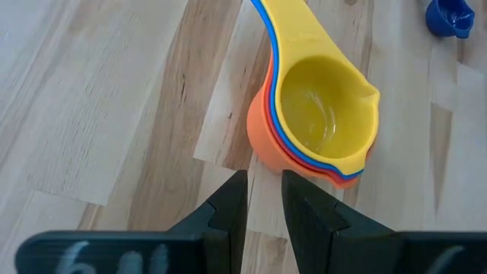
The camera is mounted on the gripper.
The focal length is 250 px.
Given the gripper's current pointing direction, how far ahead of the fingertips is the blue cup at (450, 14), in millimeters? 219 mm
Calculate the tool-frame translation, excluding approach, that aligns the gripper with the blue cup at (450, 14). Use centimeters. right: 22.7 cm / up: 9.4 cm
